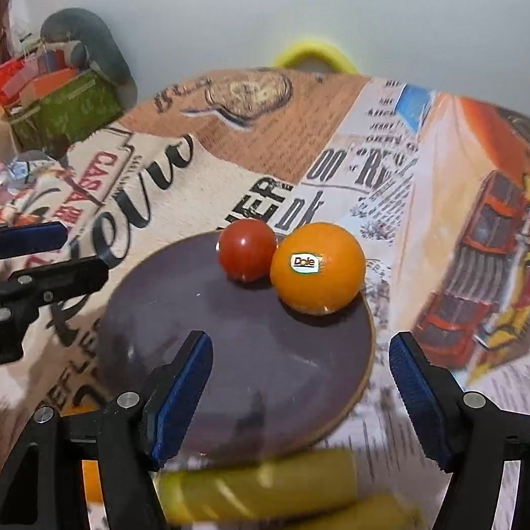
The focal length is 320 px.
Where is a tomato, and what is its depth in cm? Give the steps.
Location: (246, 249)
Edges: (246, 219), (246, 283)
Span in pixels = 283 − 219 = 64 px
True span ≈ 4.8 cm
Distance from the camera = focal length × true span ÷ span in pixels = 320 × 4.8 ÷ 64 = 24.0 cm
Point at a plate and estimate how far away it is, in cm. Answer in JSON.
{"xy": [247, 361], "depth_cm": 20.4}
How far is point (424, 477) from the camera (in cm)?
14.6
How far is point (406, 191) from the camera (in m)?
0.299
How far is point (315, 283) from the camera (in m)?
0.194
